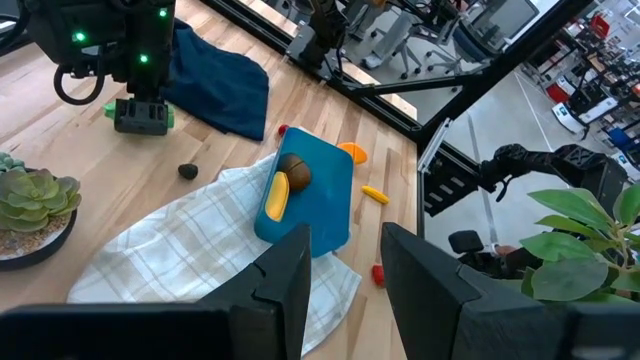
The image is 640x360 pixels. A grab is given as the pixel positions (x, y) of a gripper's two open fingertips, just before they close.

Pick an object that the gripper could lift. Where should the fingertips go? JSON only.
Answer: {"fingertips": [[175, 178], [200, 167]]}

